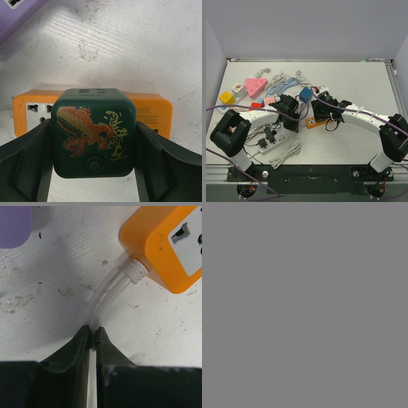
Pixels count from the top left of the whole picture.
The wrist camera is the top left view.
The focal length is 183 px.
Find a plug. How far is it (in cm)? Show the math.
Location: (92, 145)
Edge pixels: (52, 133), (135, 133)
Apparent span = 135 − 52 = 83 px
Real span ≈ 5.3 cm
Depth = focal length × real span / apparent span = 183 × 5.3 / 83 = 11.7 cm
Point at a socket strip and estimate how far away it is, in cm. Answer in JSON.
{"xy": [154, 110], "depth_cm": 17.8}
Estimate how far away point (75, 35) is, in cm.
19.6
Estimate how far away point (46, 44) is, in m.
0.200
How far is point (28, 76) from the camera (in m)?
0.209
